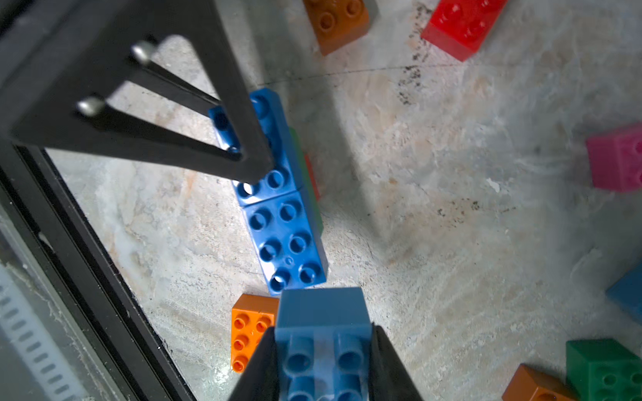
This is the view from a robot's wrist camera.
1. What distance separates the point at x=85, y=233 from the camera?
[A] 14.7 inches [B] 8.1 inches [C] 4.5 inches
B
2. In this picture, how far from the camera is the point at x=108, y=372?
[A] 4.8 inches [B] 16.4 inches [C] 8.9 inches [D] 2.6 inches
C
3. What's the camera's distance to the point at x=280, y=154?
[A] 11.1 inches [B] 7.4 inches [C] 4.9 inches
C
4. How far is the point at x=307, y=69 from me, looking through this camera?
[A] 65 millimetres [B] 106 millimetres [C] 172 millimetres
C
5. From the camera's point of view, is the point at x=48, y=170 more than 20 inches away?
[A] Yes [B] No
B
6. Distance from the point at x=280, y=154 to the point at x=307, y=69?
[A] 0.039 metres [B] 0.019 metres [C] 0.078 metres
C
